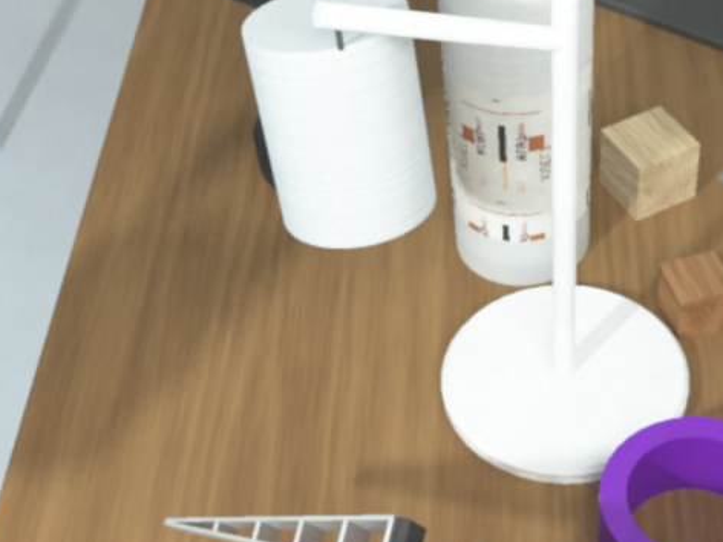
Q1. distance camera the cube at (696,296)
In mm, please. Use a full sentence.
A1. From the lens, the cube at (696,296) is about 801 millimetres away.

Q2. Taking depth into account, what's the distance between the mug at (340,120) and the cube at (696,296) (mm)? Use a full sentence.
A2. The direct distance between the mug at (340,120) and the cube at (696,296) works out to 290 millimetres.

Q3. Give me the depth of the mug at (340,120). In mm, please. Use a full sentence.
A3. From the viewpoint of this photo, the mug at (340,120) is 618 millimetres away.

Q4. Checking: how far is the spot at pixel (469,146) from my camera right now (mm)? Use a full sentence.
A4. In this image, the depth of the spot at pixel (469,146) is roughly 803 millimetres.

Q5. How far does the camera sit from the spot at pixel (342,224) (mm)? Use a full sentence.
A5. From the viewpoint of this photo, the spot at pixel (342,224) is 649 millimetres away.

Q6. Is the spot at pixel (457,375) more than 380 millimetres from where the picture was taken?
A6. yep

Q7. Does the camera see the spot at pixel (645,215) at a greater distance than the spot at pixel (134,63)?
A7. nope

